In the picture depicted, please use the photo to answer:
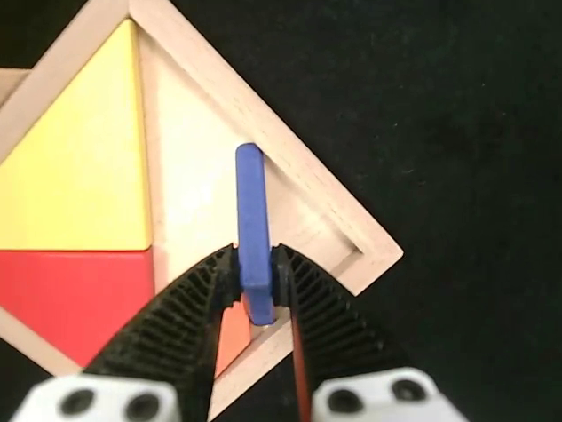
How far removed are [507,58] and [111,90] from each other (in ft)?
0.403

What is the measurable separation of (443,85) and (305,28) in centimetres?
4.7

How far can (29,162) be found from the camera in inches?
4.94

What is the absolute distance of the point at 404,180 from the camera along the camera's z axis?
5.42 inches

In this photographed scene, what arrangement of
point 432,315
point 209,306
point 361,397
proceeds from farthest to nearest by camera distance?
point 432,315, point 209,306, point 361,397

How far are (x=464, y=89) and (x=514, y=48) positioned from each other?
0.019 meters

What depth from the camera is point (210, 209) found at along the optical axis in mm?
137

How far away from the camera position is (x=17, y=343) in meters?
0.146

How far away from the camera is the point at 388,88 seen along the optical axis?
128 mm

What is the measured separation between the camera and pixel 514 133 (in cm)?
13.5

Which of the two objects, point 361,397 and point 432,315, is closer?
point 361,397

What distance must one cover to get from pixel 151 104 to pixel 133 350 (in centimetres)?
7.5

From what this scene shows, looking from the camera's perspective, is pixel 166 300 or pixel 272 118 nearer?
pixel 166 300

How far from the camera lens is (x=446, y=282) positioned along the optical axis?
0.495 feet

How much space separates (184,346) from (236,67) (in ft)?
0.270

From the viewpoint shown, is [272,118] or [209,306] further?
[272,118]

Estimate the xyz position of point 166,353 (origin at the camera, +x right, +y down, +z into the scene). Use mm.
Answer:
(-24, 30, 87)

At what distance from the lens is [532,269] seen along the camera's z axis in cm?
15.2

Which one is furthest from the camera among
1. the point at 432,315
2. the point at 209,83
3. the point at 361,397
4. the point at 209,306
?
the point at 432,315

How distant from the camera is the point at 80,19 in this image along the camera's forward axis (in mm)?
116

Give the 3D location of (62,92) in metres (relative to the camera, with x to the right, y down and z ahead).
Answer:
(-0.066, -0.036, 0.121)

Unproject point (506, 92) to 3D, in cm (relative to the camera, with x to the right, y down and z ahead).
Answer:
(7.3, -3.8, 13.1)
